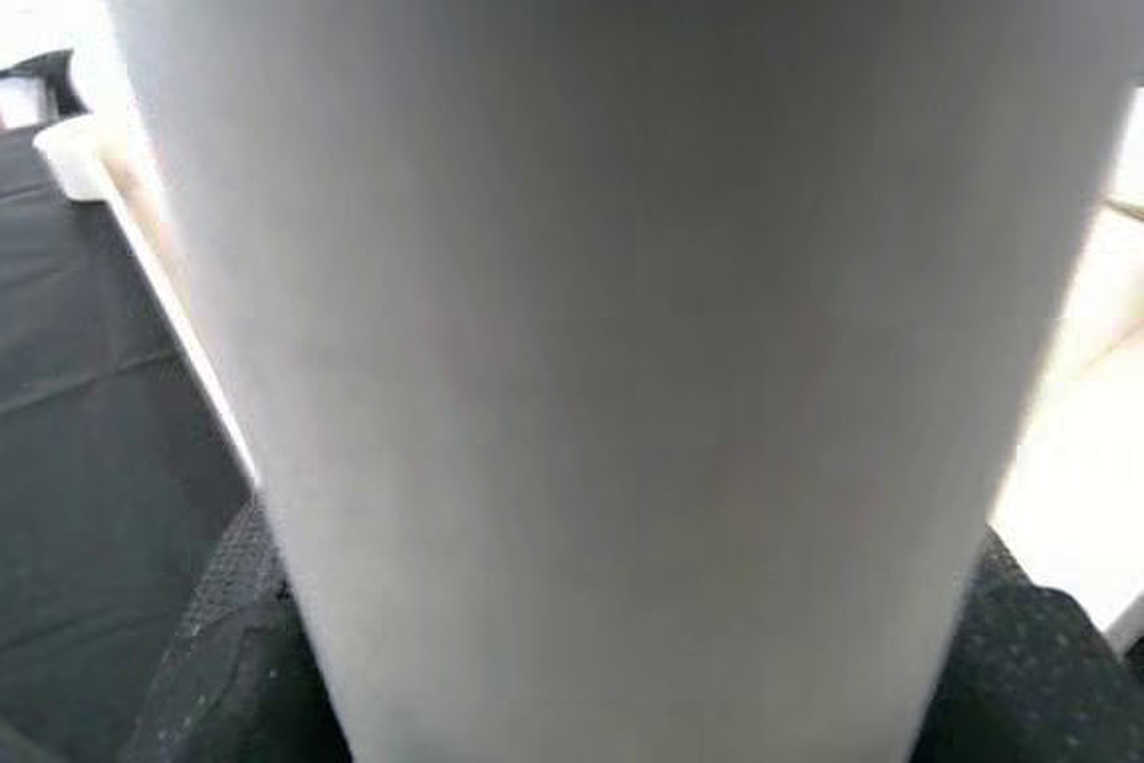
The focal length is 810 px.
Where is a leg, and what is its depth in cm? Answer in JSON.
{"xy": [608, 267], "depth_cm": 4.4}
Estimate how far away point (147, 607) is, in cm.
28.5
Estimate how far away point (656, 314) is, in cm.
4.5
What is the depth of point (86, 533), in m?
0.312
